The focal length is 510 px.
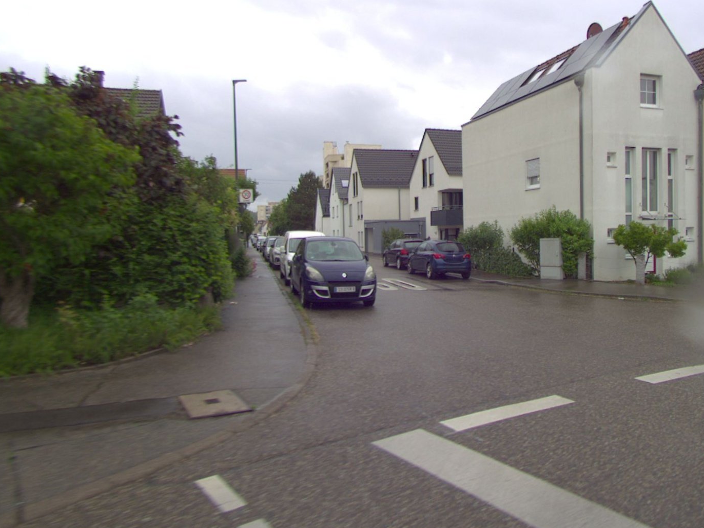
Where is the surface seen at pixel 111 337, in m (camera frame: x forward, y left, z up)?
(6.62, 2.97, -0.87)

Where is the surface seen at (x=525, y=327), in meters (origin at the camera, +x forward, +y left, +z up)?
(9.02, -3.13, -1.11)

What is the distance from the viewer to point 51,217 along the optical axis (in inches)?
250

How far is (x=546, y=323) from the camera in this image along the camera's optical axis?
9.65 meters

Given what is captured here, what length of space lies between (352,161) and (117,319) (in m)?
44.1

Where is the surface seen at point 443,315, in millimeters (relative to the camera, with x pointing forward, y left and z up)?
(10438, -1891, -1022)

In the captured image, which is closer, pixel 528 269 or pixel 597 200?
pixel 597 200

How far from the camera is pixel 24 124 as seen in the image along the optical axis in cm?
591

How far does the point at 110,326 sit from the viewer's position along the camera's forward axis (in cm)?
715

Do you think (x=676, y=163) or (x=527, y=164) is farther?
(x=527, y=164)

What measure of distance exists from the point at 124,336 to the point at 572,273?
1561 centimetres

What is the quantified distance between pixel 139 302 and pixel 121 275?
141 cm

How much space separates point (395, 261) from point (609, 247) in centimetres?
964

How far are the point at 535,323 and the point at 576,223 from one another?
9542 millimetres

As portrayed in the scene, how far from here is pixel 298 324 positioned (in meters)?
9.15

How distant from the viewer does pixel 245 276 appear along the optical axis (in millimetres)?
18590

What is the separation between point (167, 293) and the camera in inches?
339

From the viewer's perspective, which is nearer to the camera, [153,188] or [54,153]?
[54,153]

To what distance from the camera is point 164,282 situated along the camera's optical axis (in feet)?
27.6

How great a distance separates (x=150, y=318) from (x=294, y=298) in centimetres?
539

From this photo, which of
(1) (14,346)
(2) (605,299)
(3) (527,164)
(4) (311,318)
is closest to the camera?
(1) (14,346)

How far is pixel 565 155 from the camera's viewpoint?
19121 millimetres

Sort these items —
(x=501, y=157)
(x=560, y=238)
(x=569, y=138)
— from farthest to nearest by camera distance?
(x=501, y=157)
(x=569, y=138)
(x=560, y=238)
